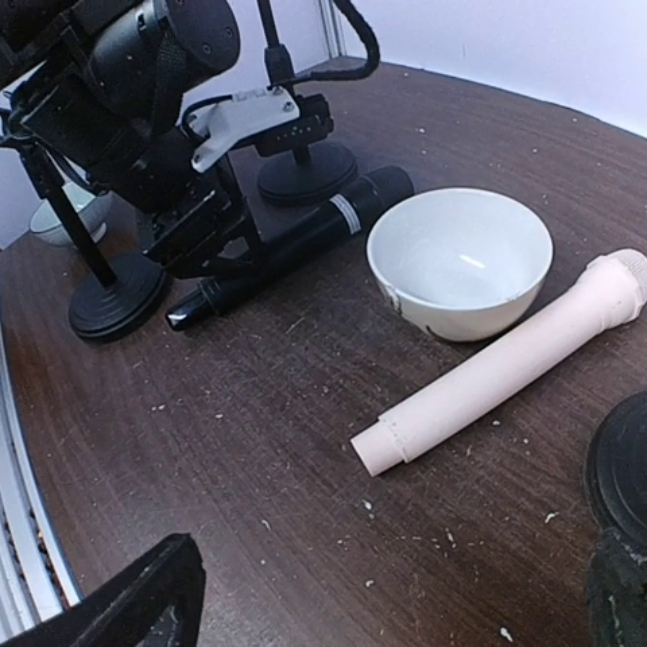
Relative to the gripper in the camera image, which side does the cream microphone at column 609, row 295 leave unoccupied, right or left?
left
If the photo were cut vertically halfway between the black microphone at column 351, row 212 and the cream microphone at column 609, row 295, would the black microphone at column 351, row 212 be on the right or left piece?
left
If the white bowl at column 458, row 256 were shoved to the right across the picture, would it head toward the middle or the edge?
the edge
